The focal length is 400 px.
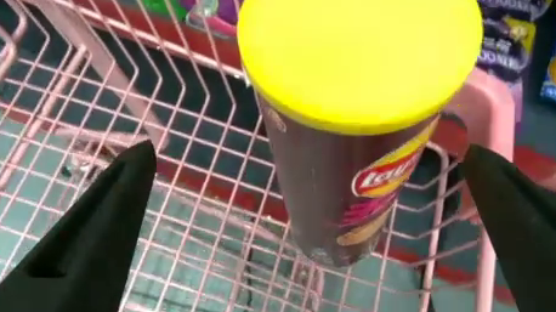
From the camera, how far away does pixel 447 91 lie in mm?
109

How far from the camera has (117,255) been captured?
98 millimetres

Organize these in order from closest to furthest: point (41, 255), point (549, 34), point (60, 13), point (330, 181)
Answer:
point (41, 255), point (330, 181), point (60, 13), point (549, 34)

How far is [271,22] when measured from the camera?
0.12 m

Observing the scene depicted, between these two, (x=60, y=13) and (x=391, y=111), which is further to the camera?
(x=60, y=13)

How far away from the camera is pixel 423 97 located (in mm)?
108

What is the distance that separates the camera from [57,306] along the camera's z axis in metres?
0.07

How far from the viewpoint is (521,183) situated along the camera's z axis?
102mm

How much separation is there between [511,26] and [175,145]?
0.64 m

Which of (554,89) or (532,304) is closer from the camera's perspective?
(532,304)

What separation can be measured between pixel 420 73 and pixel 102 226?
3.62 inches

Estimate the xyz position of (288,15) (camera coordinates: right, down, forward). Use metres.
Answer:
(0.003, -0.043, 0.122)

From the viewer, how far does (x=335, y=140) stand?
0.384ft

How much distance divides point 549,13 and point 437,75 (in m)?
0.53

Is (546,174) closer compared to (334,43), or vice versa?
(334,43)

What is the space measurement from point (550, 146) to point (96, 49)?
1.680 ft

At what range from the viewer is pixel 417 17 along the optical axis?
117mm

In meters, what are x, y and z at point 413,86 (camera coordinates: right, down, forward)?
(0.037, -0.019, 0.109)

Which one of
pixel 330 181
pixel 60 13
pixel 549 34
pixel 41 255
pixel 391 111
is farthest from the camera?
pixel 549 34

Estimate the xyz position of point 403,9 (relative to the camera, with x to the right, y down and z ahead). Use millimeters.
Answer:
(38, -44, 119)

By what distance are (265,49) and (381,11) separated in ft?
0.12

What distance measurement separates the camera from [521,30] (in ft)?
1.61

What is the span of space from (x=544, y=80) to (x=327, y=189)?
1.421 feet
